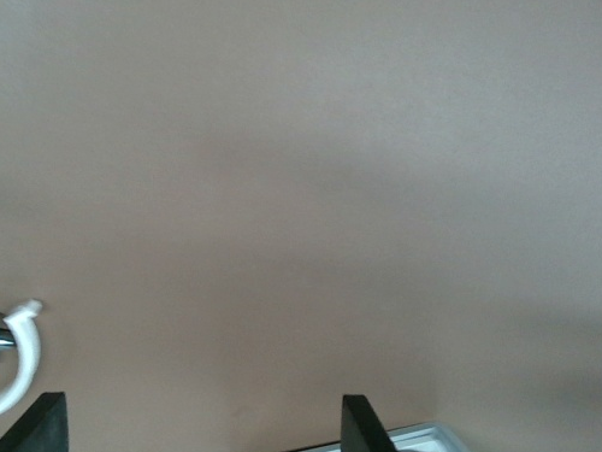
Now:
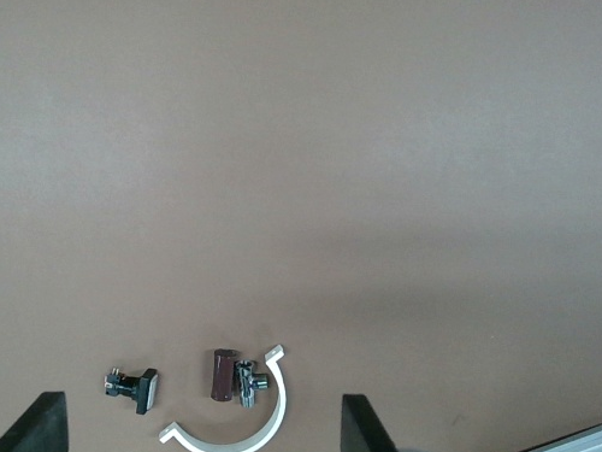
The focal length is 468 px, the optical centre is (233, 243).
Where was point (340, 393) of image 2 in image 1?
[108, 365]
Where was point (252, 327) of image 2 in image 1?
[3, 271]
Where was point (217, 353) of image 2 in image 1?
out of view
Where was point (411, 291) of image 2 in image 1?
[215, 263]
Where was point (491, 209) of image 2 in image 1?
[332, 185]
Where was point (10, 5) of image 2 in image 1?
out of view
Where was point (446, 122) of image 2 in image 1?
[302, 61]
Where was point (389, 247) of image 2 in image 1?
[198, 206]
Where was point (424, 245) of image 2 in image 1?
[242, 212]
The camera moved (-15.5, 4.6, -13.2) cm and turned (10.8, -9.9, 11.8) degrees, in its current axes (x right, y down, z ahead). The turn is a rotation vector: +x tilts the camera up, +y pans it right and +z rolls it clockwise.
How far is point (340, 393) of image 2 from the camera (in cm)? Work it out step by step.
In image 1: (108, 365)
Lens distortion: small
With the camera's turn undone = (108, 365) rotated by (-10.8, 9.9, -11.8) degrees = (223, 476)
Disparity in x = 223 − 340 = -117 px
Pixels from centre = 223 − 233 = -10 px
Depth = (focal length × move right − pixels from centre × move ahead) / disparity = (468 × (-15.5) − (-10) × (-13.2)) / (-117) = (-7254 − 132) / (-117) = -7386 / (-117) = 63.1 cm
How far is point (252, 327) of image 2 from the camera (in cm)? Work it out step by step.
In image 1: (3, 271)
Lens distortion: small
With the camera's turn undone = (3, 271) rotated by (-10.8, 9.9, -11.8) degrees = (109, 394)
Disparity in x = 109 − 252 = -143 px
Pixels from centre = 109 − 233 = -124 px
Depth = (focal length × move right − pixels from centre × move ahead) / disparity = (468 × (-15.5) − (-124) × (-13.2)) / (-143) = (-7254 − 1636.8) / (-143) = -8890.8 / (-143) = 62.2 cm
